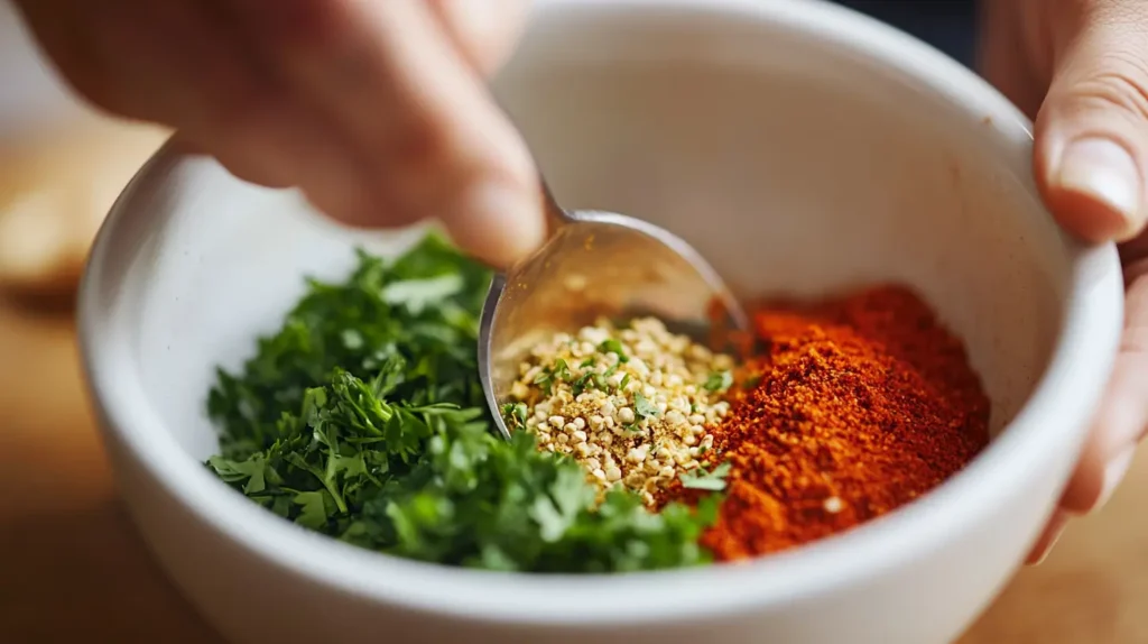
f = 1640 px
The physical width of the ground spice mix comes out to 52 mm.
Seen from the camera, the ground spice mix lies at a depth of 261 mm.
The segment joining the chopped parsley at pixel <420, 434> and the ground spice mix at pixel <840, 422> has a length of 68 mm.
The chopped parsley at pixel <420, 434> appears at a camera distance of 267 mm.
